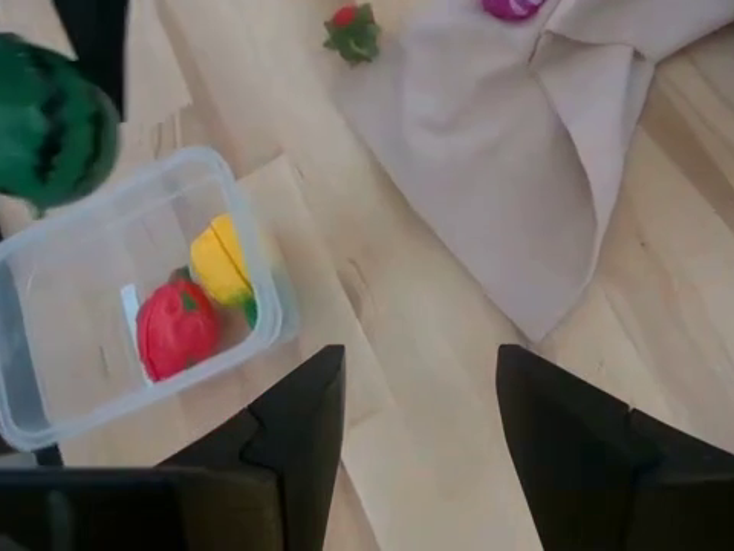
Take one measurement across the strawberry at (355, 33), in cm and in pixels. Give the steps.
Actual size ≈ 3.6 cm
Edge pixels: (327, 32), (379, 35)
Size in pixels = sqrt((379 - 327)^2 + (35 - 32)^2) = 52 px
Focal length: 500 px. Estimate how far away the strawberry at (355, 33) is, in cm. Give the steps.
Depth = focal length * actual size / size in pixels = 500 * 3.6 / 52 = 34.6 cm
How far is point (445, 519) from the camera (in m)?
0.290
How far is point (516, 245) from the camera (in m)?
0.303
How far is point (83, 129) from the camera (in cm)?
18.9
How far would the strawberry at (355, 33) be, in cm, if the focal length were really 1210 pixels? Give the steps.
Depth = focal length * actual size / size in pixels = 1210 * 3.6 / 52 = 83.8 cm
